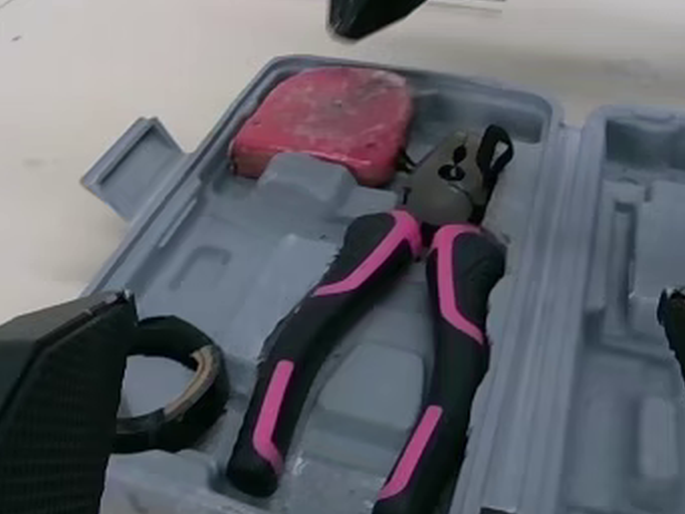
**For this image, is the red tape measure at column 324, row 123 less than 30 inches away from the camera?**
Yes

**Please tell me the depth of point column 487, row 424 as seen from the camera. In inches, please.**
Roughly 7.6 inches

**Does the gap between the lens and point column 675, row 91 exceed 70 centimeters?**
No

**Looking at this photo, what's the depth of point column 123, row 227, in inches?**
Roughly 11.0 inches

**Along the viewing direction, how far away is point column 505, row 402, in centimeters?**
Roughly 19.9 centimeters

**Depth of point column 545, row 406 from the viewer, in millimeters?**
Roughly 196 millimeters

